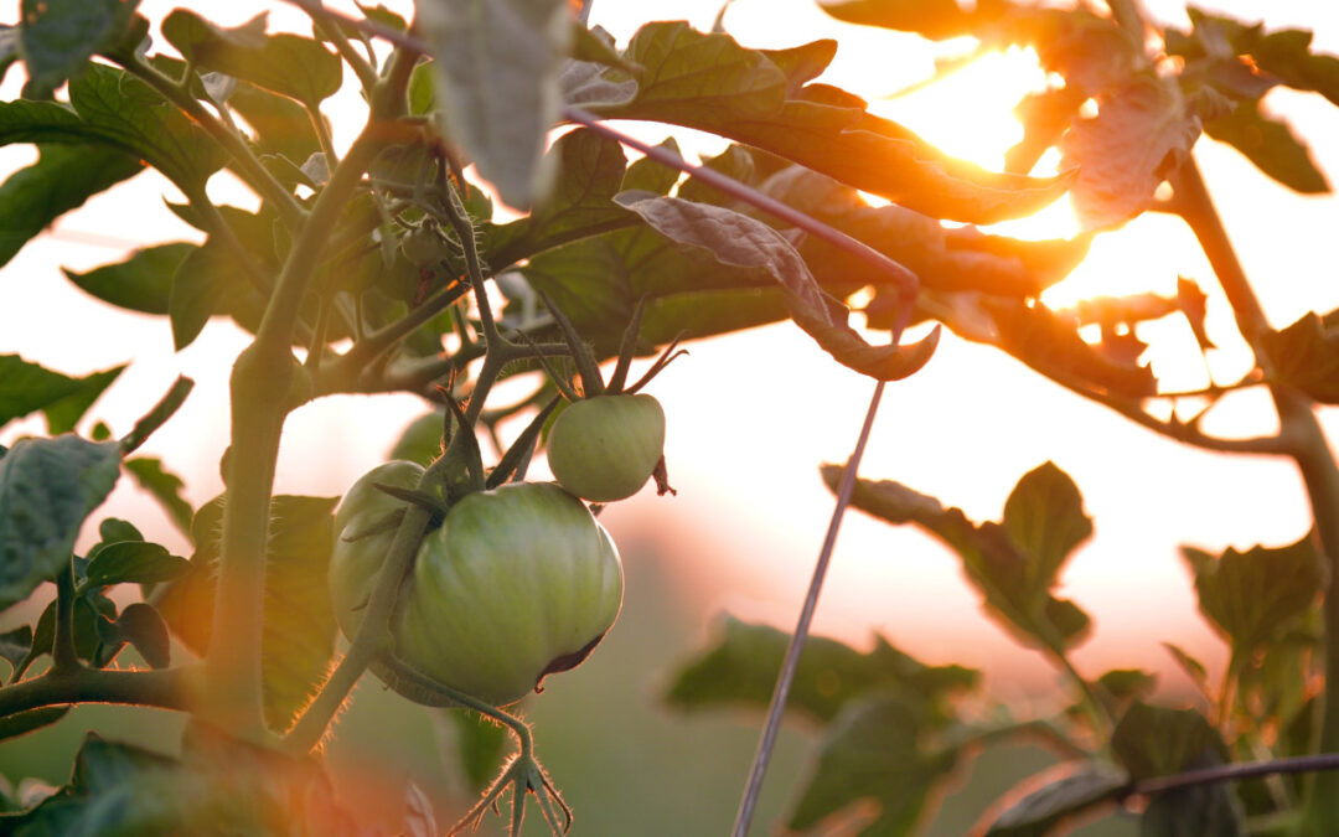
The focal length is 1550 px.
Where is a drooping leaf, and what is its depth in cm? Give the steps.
Position in the image: (808, 128)
Edges: (629, 55), (1038, 207)
Size in pixels = √((1038 - 629)² + (207 - 55)²) = 436 px
Actual size ≈ 11.2 cm
Distance = focal length × actual size / size in pixels = 1550 × 11.2 / 436 = 39.8 cm
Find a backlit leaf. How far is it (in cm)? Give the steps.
Position in the image: (785, 270)
Edges: (624, 194), (914, 372)
Size in pixels = √((914 - 624)² + (372 - 194)²) = 340 px
Actual size ≈ 8.5 cm
Distance = focal length × actual size / size in pixels = 1550 × 8.5 / 340 = 38.8 cm
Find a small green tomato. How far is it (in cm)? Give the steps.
Position in the image: (606, 445)
Edges: (554, 478), (663, 413)
Size in pixels = √((663 - 554)² + (478 - 413)²) = 127 px
Actual size ≈ 3.4 cm
Distance = focal length × actual size / size in pixels = 1550 × 3.4 / 127 = 41.5 cm
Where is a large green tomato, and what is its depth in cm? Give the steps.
Position in the image: (486, 583)
Edges: (334, 558), (618, 606)
Size in pixels = √((618 - 334)² + (606 - 558)²) = 288 px
Actual size ≈ 7.6 cm
Distance = focal length × actual size / size in pixels = 1550 × 7.6 / 288 = 40.9 cm
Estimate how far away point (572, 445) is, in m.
0.415
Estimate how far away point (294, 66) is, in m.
0.430
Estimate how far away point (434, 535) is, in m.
0.411
